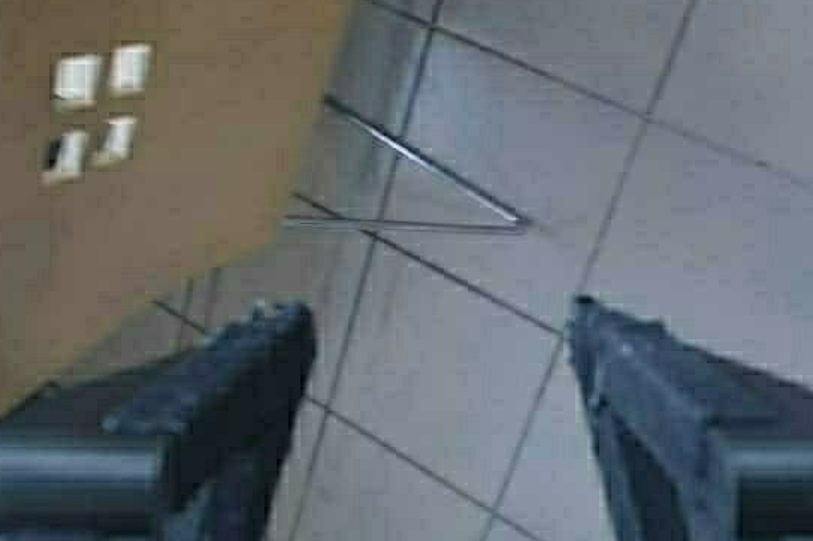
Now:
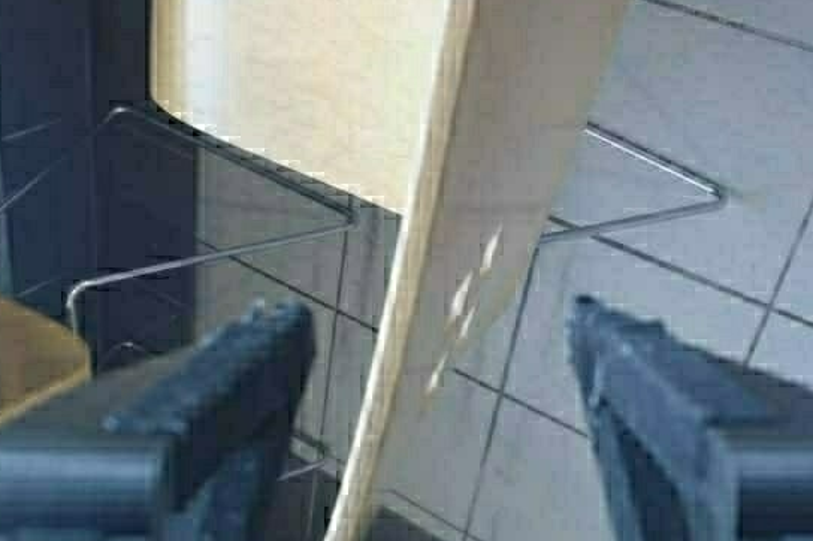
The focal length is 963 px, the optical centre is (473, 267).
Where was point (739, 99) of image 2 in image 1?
[541, 139]
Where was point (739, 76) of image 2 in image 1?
[541, 119]
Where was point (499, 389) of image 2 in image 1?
[326, 404]
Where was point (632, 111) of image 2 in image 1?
[451, 145]
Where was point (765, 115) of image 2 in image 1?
[562, 155]
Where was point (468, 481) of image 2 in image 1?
[290, 502]
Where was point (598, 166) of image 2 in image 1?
[420, 195]
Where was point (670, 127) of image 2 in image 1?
[482, 162]
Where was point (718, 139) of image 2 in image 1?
[522, 175]
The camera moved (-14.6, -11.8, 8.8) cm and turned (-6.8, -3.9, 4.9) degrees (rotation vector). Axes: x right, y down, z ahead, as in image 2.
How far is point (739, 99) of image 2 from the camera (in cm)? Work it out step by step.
Same point in image 1: (541, 139)
Lens distortion: small
Corrected for the turn = (541, 139) rotated by (6.8, 3.9, -4.9) degrees = (593, 11)
Disparity in x = 593 - 739 = -146 px
Pixels from centre = 593 - 473 = 120 px
Depth = (focal length · move right - pixels from centre · move ahead) / disparity = (963 · (-14.6) - 120 · 8.8) / (-146) = (-14059.8 - 1056) / (-146) = -15115.8 / (-146) = 103.5 cm
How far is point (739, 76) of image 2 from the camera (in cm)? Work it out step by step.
Same point in image 1: (541, 119)
Lens distortion: small
Corrected for the turn = (541, 119) rotated by (6.8, 3.9, -4.9) degrees = (592, -10)
Disparity in x = 592 - 739 = -147 px
Pixels from centre = 592 - 473 = 119 px
Depth = (focal length · move right - pixels from centre · move ahead) / disparity = (963 · (-14.6) - 119 · 8.8) / (-147) = (-14059.8 - 1047.2) / (-147) = -15107 / (-147) = 102.8 cm
